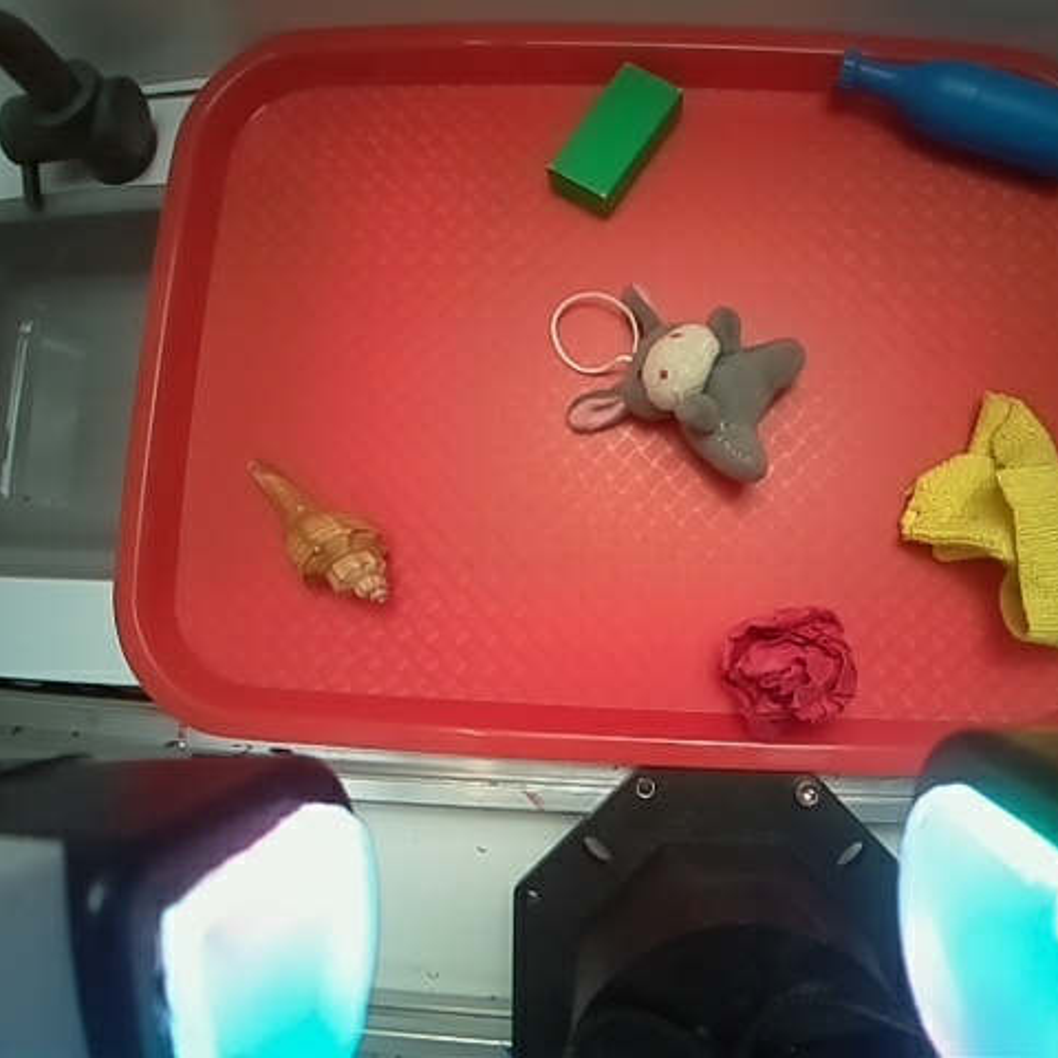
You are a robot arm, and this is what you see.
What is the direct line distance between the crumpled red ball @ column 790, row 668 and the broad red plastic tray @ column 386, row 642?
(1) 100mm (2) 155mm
2
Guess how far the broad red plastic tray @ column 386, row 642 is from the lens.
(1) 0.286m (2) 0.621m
1
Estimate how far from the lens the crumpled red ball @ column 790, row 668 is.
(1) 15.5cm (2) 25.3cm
2
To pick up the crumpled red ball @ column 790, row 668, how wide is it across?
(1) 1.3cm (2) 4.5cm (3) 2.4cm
2
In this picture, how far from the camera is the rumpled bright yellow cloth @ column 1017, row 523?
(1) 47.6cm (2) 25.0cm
2
